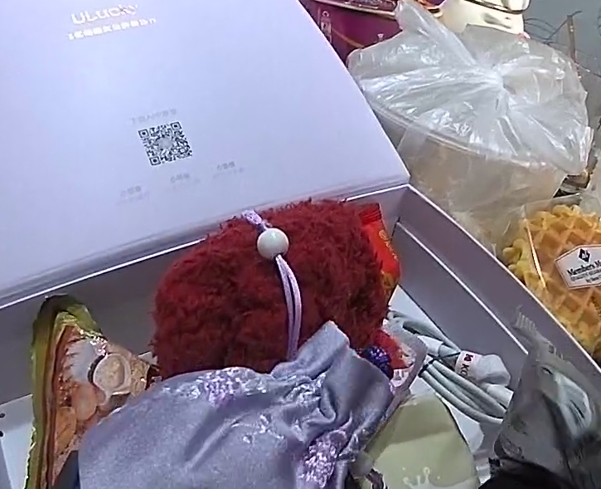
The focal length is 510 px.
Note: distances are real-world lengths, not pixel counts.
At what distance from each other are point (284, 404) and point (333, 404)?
0.034 feet

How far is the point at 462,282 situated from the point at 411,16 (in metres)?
0.187

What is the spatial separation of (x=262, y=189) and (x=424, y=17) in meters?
0.191

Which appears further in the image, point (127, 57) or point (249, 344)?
point (127, 57)

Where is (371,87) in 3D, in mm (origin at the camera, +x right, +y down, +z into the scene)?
(40, -84, 264)

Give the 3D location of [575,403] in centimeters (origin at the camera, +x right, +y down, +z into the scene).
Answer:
(7.1, 3.5, 11.0)

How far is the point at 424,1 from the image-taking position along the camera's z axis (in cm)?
38.7

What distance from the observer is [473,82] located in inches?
10.36

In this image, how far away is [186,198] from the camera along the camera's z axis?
200mm

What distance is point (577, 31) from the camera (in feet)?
1.785

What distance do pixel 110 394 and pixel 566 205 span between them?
258mm

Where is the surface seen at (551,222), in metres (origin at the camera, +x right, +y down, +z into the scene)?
(0.138, -0.017, 0.255)

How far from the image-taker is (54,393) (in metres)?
0.145

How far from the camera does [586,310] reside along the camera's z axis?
0.225m

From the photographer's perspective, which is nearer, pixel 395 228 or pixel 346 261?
pixel 346 261

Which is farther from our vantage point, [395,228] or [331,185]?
[395,228]

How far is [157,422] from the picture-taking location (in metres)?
0.091

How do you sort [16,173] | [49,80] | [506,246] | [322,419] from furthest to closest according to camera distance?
[506,246] > [49,80] > [16,173] > [322,419]

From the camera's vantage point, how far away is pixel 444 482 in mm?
172

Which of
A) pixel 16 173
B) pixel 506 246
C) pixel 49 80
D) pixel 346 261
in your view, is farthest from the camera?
pixel 506 246

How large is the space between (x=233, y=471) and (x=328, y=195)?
159 mm

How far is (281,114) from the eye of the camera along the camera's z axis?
0.235 metres

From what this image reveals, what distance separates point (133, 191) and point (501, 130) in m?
0.178
